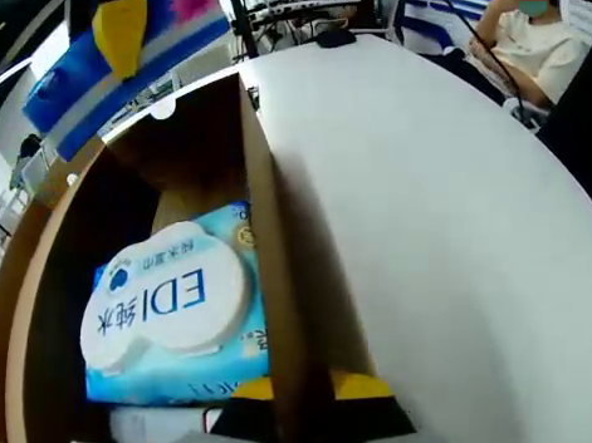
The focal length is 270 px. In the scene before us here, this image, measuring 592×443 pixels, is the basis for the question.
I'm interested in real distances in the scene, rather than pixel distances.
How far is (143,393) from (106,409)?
60mm

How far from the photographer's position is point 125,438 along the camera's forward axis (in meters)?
0.090

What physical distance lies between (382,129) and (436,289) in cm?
17.5

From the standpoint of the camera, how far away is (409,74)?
33.7cm

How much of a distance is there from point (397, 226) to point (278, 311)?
0.380 ft

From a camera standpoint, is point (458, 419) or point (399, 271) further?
point (399, 271)

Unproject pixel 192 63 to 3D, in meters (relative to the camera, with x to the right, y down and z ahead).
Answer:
(-0.880, -1.384, 1.852)

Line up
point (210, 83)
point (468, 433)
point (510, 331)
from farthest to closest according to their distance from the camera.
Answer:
point (210, 83)
point (510, 331)
point (468, 433)

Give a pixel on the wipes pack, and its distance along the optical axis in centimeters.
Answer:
[175,315], 10.0 centimeters

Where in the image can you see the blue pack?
[156,45]

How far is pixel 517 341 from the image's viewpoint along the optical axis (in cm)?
10.3

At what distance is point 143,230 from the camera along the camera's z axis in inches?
9.20

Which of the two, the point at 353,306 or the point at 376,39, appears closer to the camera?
the point at 353,306

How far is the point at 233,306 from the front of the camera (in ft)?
0.323

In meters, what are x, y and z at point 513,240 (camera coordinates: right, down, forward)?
(0.157, 0.008, 0.143)

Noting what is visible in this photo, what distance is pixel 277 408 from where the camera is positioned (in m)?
0.064

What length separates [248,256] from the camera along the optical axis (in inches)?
4.83

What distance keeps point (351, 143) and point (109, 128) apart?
475.0 centimetres

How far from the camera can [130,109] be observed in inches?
130.53
